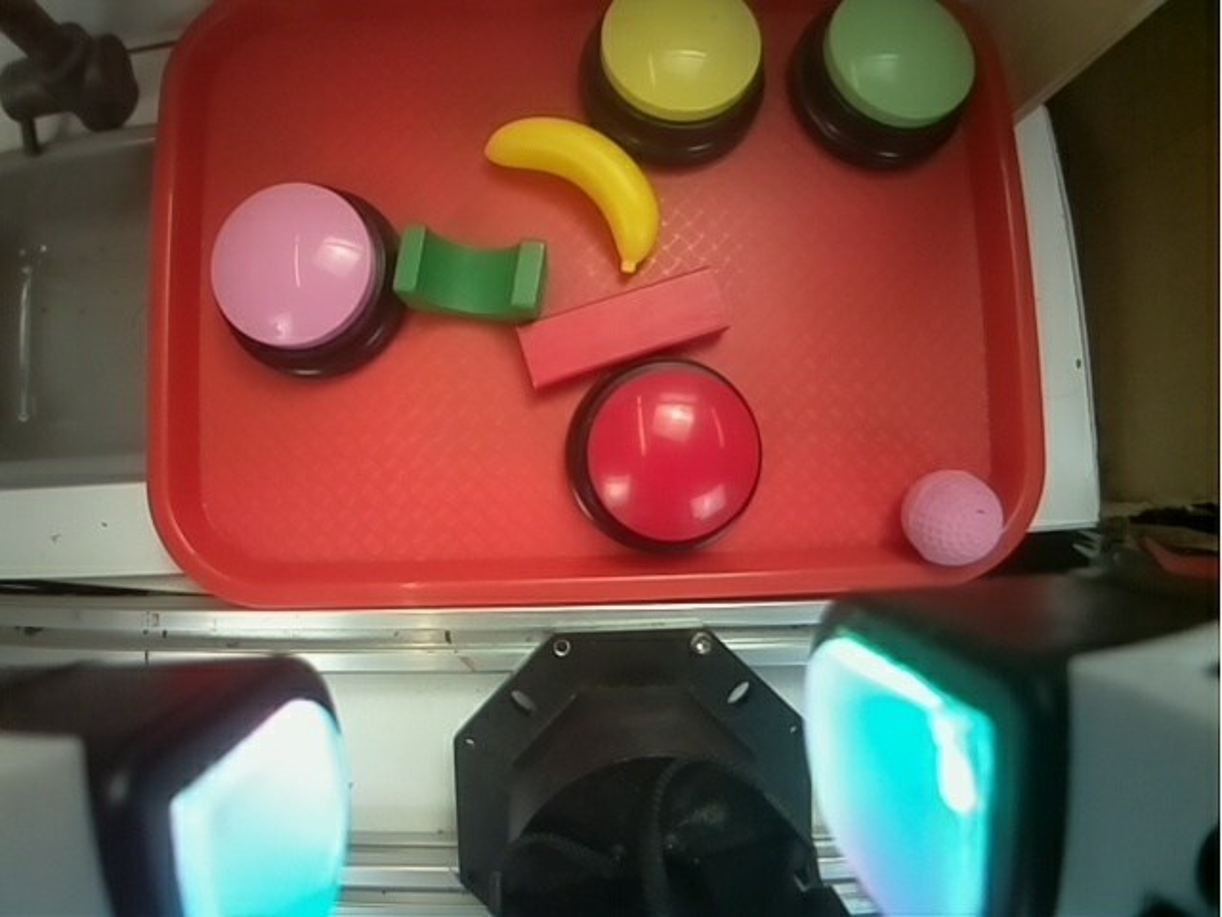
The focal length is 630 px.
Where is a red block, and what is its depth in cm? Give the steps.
Pixel: (625, 325)
Edges: (613, 297), (633, 357)
Size in pixels = √((633 - 613)² + (357 - 297)²) = 63 px
True size ≈ 2.8 cm
Distance from the camera = focal length · true size / size in pixels = 630 · 2.8 / 63 = 28.0 cm
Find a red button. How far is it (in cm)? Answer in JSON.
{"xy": [669, 449], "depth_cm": 25.8}
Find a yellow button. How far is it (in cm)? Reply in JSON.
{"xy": [678, 58], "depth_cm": 25.9}
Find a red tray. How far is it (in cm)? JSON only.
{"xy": [289, 518], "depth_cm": 28.5}
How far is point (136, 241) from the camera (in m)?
0.30
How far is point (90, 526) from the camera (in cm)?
29.3
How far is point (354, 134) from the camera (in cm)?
29.2
